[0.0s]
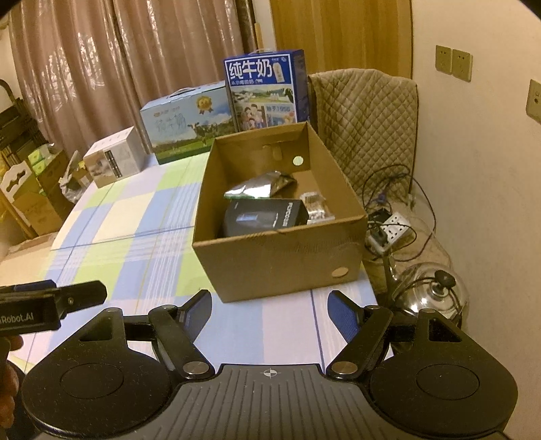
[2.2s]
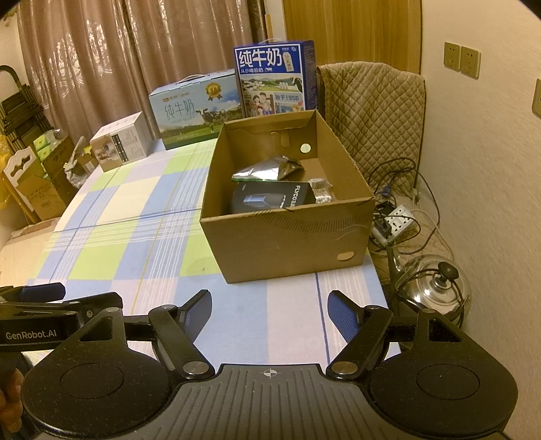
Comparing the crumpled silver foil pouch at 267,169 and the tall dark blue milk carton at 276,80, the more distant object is the tall dark blue milk carton.
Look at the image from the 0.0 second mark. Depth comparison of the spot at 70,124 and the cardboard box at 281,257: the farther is the spot at 70,124.
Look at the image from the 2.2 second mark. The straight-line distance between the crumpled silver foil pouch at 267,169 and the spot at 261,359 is 11.7 inches.
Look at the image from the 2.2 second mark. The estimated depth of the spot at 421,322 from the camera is 2.9 inches.
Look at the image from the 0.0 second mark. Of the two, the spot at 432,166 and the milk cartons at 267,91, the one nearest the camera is the milk cartons at 267,91.
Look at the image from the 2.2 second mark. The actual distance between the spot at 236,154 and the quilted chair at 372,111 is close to 20.2 inches.
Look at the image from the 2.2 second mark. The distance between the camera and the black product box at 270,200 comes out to 15.1 inches.
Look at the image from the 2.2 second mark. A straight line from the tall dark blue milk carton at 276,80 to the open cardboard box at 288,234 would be 21.1 inches long.
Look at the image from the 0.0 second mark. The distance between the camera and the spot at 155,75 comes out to 50.1 inches.
